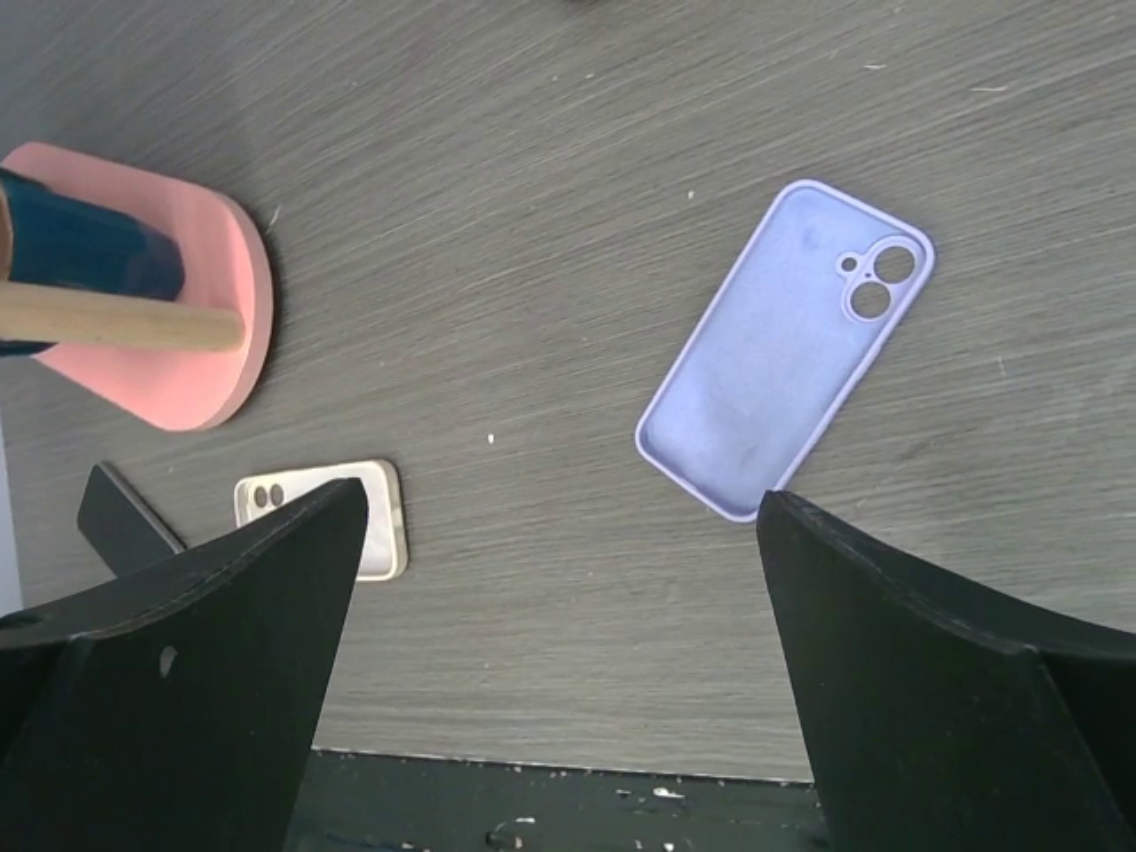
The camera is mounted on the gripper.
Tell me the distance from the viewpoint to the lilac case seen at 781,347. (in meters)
~0.32 m

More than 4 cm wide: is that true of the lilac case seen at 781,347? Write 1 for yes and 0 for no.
1

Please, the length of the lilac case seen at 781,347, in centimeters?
~15 cm

